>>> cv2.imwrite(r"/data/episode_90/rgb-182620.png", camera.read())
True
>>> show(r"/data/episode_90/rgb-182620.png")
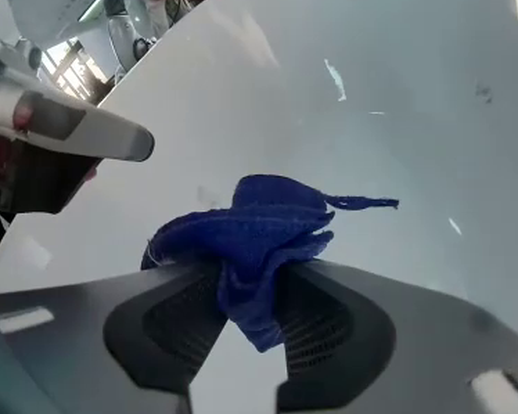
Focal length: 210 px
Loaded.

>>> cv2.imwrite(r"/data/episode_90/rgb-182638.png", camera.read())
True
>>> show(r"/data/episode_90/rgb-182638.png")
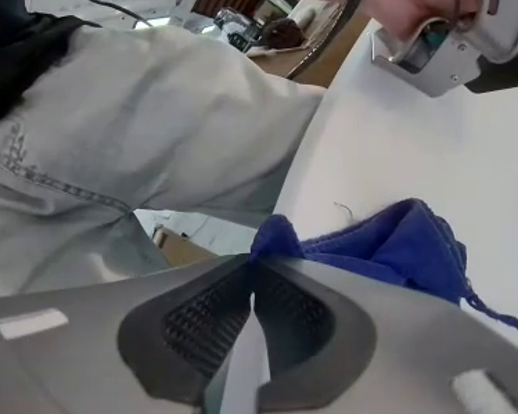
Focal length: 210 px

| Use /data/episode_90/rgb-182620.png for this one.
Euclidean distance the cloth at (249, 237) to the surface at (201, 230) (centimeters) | 2.4 |
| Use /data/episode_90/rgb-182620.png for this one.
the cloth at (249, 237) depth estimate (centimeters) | 10.5 |
